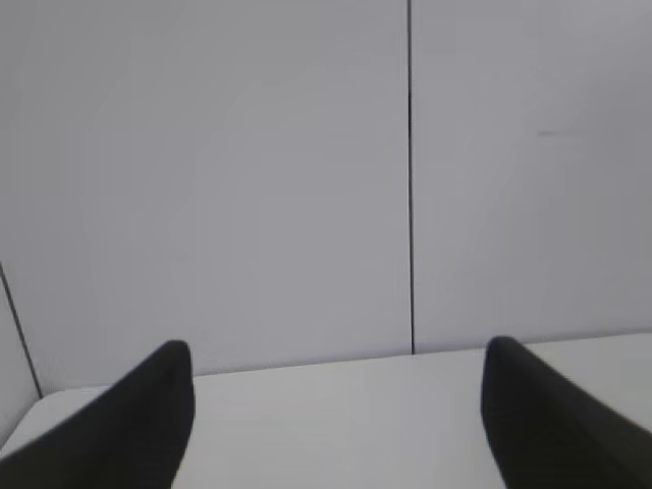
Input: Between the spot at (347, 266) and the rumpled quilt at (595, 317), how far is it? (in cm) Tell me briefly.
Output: I can't answer that: there isn't a rumpled quilt in the photo.
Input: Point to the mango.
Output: I can't tell, because I don't see any mango.
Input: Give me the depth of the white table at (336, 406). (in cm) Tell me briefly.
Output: Approximately 48.1 cm.
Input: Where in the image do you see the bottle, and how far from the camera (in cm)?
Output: I can't tell, because I don't see any bottle.
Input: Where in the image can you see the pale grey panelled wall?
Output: (256, 174)
